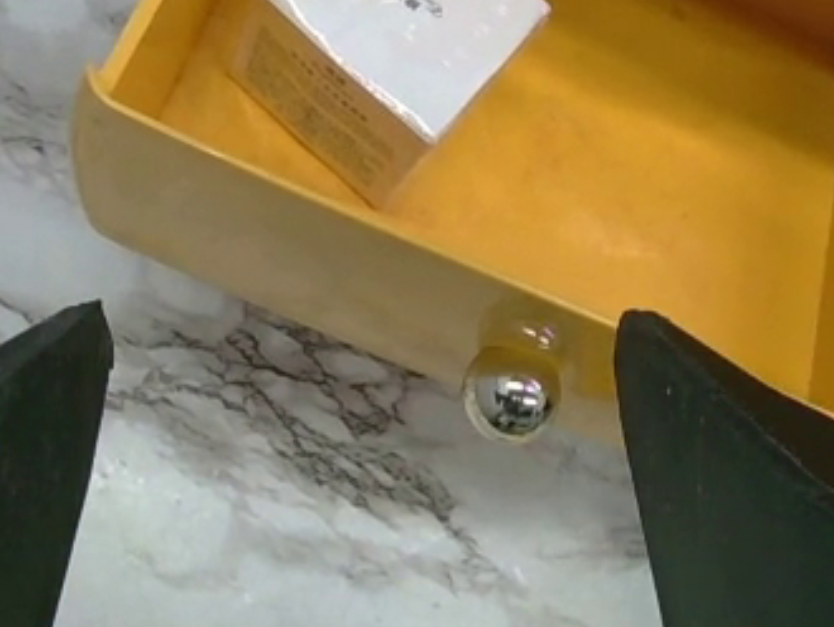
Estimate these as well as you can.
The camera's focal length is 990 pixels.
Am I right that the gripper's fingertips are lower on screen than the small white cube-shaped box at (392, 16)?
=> Yes
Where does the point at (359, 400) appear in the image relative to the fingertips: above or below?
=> Below
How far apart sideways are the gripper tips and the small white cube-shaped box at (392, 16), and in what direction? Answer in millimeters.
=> Right 4 mm
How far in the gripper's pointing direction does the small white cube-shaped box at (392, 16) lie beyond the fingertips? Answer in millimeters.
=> 108 mm
